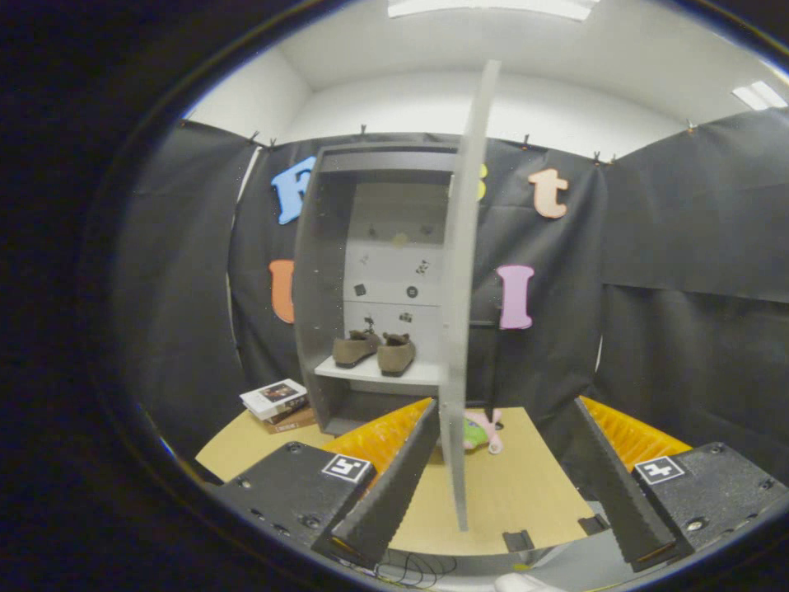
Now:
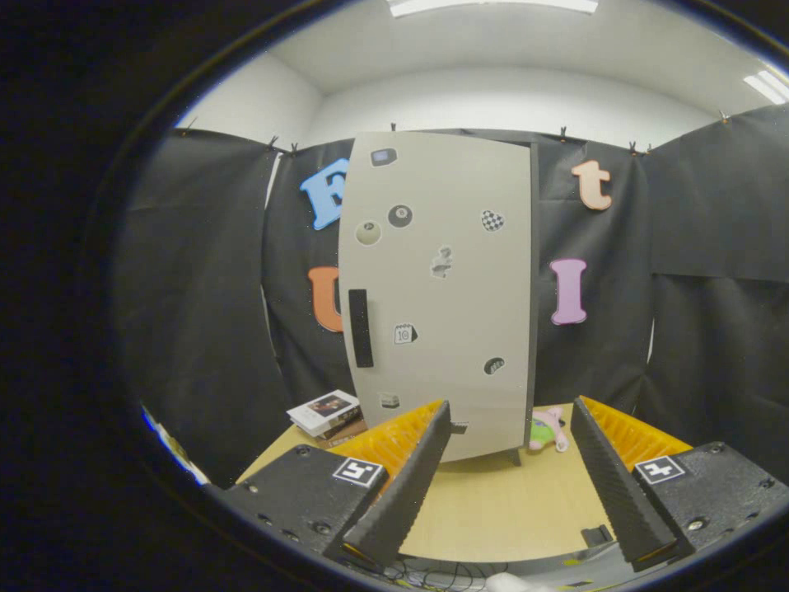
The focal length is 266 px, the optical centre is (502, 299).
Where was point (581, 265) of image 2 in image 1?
[528, 271]
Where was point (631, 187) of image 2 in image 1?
[589, 197]
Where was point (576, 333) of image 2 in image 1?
[521, 339]
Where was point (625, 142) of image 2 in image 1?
[589, 151]
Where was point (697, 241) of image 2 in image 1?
[649, 251]
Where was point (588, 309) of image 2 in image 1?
[534, 316]
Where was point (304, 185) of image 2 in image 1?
[275, 181]
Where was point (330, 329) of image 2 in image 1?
[285, 320]
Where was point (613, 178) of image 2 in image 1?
[571, 187]
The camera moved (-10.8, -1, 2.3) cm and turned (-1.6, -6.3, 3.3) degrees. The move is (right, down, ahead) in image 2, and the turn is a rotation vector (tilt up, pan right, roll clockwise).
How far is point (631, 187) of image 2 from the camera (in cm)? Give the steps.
In image 1: (589, 197)
Lens distortion: too large to triangulate
Depth ≈ 103.7 cm
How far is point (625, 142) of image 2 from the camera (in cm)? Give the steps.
In image 1: (589, 151)
Lens distortion: too large to triangulate
Depth ≈ 101.1 cm
